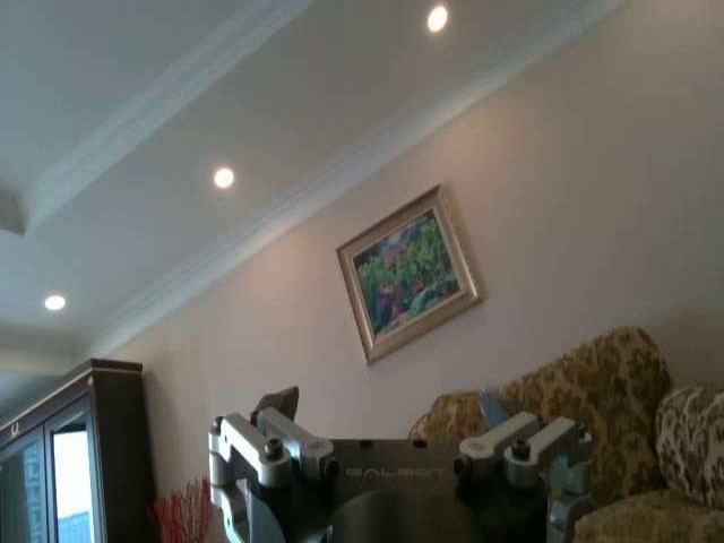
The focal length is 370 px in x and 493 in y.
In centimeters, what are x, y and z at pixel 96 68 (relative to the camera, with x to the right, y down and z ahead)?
(-132.5, -77.5, 178.5)

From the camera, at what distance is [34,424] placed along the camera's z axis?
2.669 metres

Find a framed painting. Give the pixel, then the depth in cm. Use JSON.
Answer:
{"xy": [411, 273], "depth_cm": 243.6}

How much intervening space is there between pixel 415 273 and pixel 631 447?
4.308 ft

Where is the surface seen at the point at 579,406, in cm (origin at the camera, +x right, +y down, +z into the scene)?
(99.3, 44.6, 170.5)

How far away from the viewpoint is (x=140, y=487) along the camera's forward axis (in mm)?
2621

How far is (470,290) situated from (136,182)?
6.865 feet

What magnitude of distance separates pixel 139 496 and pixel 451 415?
2.247 metres

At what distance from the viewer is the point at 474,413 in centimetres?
190.8

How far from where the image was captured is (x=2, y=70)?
1643 mm

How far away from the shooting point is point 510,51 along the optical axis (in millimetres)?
2448

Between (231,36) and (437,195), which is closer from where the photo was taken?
(231,36)

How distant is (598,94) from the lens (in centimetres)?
227.3

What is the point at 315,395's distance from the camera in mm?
2478

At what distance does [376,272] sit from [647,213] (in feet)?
5.259

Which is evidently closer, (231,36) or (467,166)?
(231,36)

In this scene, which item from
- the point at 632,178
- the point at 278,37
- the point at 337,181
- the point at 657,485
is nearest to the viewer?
the point at 657,485

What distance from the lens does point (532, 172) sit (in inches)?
91.10
